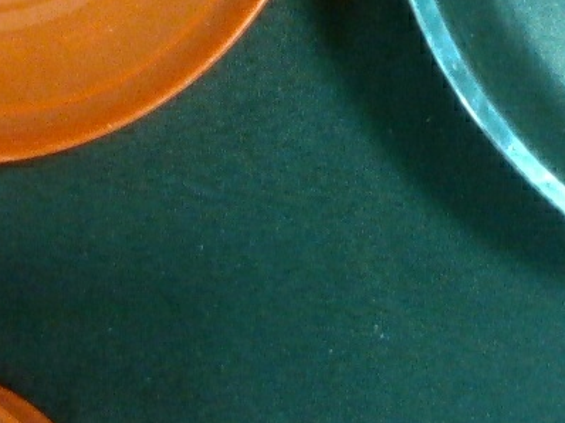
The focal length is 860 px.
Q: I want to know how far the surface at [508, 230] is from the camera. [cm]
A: 22.7 centimeters
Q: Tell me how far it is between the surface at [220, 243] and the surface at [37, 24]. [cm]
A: 7.4 centimeters
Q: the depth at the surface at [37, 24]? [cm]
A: 23.0 centimeters
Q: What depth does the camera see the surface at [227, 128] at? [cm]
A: 23.0 centimeters
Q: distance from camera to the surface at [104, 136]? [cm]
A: 23.1 centimeters
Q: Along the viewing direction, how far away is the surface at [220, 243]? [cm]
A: 22.9 centimeters
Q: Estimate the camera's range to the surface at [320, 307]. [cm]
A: 22.8 centimeters
